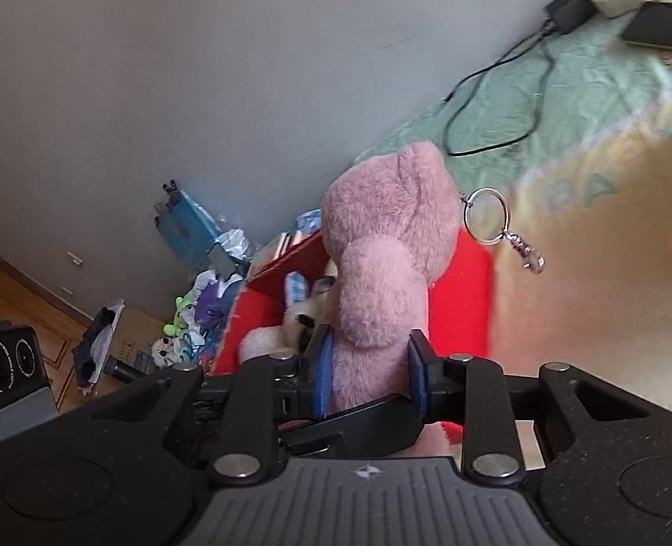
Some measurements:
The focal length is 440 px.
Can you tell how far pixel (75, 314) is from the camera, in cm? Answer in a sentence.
Pixel (75, 314) has a depth from the camera of 243.1 cm.
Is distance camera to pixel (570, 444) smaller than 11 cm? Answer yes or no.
Yes.
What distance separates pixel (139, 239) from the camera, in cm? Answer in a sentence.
The z-distance from the camera to pixel (139, 239) is 139.0 cm.
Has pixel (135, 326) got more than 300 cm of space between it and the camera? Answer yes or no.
No.
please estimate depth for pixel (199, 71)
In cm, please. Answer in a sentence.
The camera is separated from pixel (199, 71) by 77.9 cm.
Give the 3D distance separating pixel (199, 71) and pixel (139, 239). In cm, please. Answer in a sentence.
The real-world distance between pixel (199, 71) and pixel (139, 239) is approximately 77.9 cm.
